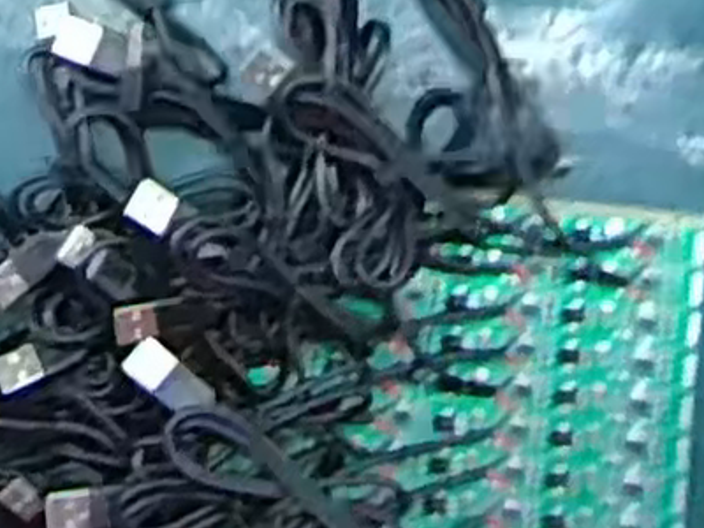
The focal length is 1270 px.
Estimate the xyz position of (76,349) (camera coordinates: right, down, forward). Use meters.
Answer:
(-0.089, 0.028, 0.404)

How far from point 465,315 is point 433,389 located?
0.027 m

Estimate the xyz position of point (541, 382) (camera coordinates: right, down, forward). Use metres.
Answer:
(0.062, 0.039, 0.436)

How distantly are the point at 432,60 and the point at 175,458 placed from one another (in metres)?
0.162

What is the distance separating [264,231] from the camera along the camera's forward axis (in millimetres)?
414

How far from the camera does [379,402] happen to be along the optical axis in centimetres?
43.4

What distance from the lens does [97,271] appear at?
1.272ft

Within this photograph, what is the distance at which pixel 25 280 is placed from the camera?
404 mm

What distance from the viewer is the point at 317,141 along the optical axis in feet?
1.337

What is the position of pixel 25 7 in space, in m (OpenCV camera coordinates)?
(-0.115, -0.090, 0.432)

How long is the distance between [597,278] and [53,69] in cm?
19.5

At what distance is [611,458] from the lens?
1.431 feet

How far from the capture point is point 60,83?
419 mm

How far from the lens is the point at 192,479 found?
0.392 metres

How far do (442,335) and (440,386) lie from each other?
0.056 ft

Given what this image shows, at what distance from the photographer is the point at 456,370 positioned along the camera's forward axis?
0.435 metres

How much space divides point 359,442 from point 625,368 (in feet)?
0.297
